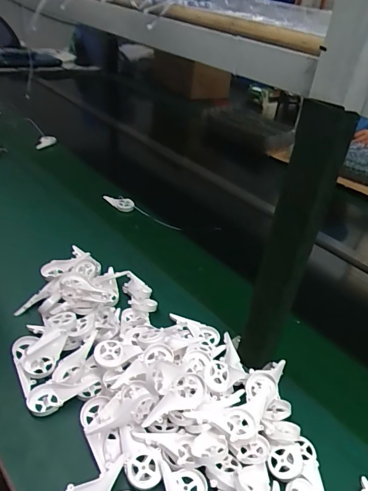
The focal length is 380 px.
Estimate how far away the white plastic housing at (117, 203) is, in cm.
97.1
